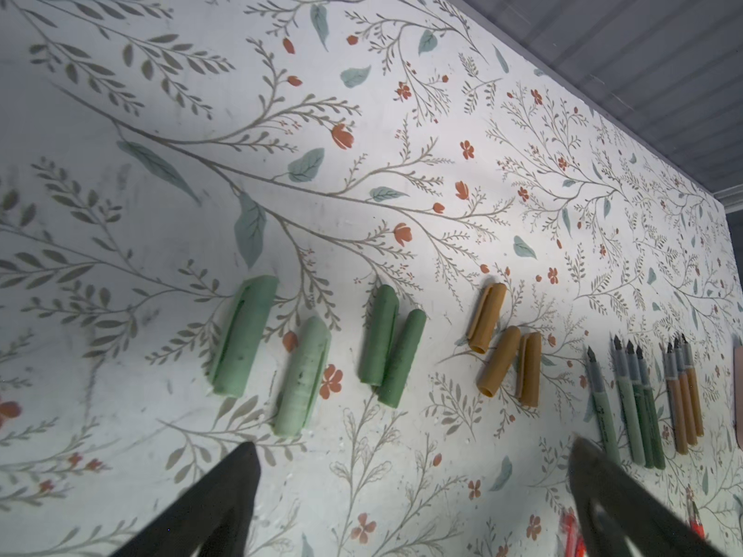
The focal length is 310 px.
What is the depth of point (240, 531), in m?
0.085
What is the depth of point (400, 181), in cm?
23.1
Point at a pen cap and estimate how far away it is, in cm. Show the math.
Position in the image: (484, 321)
Endpoints: (474, 351), (497, 283)
Size in the image = sqrt((497 - 474)^2 + (351 - 283)^2) = 72 px
Actual size ≈ 5.5 cm
Distance from the camera = focal length * actual size / size in the image = 310 * 5.5 / 72 = 23.7 cm
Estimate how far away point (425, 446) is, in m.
0.203
